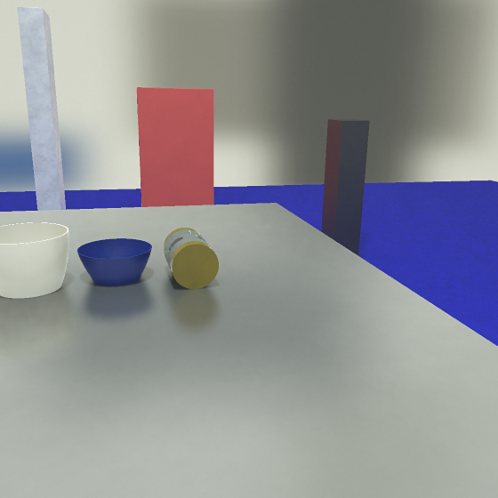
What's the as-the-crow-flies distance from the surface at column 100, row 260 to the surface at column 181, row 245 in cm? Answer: 11.0 cm.
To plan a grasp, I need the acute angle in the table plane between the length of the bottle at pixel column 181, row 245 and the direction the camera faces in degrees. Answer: 17°.
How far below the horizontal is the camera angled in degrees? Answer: 16°.
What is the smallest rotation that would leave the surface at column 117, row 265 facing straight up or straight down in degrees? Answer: 71°.
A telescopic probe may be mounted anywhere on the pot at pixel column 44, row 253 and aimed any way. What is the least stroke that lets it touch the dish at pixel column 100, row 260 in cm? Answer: 1.1 cm.
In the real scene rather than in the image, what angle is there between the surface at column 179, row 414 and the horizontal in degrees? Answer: 0°.
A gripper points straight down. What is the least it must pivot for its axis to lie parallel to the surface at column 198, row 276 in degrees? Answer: 0°.
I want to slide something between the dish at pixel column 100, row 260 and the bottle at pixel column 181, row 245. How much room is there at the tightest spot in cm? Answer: 1.9 cm.
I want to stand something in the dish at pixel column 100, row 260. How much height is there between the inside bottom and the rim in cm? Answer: 4.0 cm.
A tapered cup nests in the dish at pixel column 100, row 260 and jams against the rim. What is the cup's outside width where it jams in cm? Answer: 10.1 cm.
